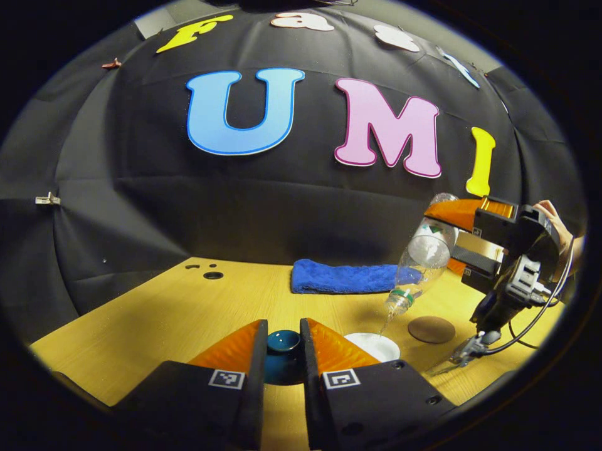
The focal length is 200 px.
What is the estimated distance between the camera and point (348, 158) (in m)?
0.462

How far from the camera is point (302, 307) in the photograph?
35.4cm

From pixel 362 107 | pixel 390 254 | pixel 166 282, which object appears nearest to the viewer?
pixel 166 282

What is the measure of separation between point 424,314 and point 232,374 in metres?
0.387

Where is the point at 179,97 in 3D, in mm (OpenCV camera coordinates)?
(-322, -412, 361)

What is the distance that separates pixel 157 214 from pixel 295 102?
533 millimetres

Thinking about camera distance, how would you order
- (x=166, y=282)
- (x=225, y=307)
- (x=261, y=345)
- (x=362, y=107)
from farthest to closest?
(x=362, y=107), (x=166, y=282), (x=225, y=307), (x=261, y=345)

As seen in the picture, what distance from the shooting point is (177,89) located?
0.353m

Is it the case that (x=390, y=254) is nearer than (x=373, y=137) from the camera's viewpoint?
No

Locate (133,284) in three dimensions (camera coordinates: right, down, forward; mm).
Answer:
(-546, 225, 454)

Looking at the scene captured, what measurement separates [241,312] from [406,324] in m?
0.300

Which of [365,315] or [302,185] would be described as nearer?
[365,315]

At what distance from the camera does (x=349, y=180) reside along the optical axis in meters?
0.483

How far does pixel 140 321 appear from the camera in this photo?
0.206 meters

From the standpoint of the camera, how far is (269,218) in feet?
1.687

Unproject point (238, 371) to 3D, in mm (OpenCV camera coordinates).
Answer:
(-27, 79, 67)

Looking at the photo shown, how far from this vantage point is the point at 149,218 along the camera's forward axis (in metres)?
0.481

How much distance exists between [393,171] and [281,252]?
1.324ft

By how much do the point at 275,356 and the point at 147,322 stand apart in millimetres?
270

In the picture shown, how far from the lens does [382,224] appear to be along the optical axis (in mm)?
526

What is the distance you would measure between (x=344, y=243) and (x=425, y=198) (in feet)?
0.958

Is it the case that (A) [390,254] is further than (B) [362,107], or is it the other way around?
(A) [390,254]

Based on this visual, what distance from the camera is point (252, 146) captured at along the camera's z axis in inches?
16.70
